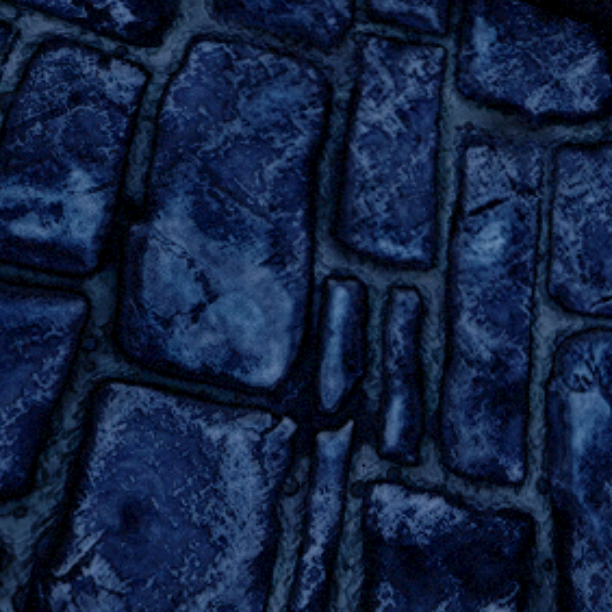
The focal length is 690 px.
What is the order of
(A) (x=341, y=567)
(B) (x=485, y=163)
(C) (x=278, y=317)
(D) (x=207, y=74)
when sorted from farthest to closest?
1. (B) (x=485, y=163)
2. (D) (x=207, y=74)
3. (C) (x=278, y=317)
4. (A) (x=341, y=567)

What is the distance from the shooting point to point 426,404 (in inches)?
70.2

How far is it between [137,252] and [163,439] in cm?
42

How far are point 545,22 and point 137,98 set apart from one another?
1411mm

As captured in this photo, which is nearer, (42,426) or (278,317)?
(42,426)

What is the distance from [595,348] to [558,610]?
2.20 ft

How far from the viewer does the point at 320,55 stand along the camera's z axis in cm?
198

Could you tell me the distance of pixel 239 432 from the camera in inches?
65.7

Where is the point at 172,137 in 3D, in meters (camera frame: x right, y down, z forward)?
(-0.33, -0.44, 1.81)

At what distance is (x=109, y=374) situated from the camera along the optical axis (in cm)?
164

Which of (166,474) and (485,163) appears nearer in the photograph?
(166,474)

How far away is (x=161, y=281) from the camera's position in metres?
1.71

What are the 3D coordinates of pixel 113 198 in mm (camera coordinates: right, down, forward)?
(-439, -269, 1737)

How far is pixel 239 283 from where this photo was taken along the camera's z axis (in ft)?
5.75

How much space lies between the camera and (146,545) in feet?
5.18

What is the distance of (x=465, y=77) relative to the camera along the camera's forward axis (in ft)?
6.84

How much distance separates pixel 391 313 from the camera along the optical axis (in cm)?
182

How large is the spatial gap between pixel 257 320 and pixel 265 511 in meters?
0.42

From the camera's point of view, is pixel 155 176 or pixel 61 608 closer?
pixel 61 608

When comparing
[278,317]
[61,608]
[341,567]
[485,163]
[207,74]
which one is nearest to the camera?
[61,608]

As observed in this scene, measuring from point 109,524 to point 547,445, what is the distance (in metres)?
1.04

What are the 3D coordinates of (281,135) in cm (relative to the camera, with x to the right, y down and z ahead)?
(-6, -47, 188)

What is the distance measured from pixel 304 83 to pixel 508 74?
2.31 ft
